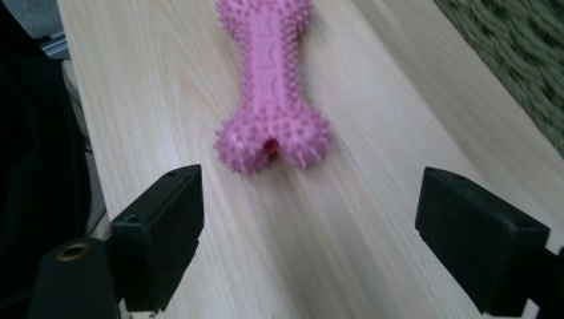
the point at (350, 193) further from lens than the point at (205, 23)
Nope
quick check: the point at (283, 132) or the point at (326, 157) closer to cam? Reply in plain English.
The point at (283, 132) sits closer.
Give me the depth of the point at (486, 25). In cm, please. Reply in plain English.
The camera is 15.6 centimeters from the point at (486, 25).
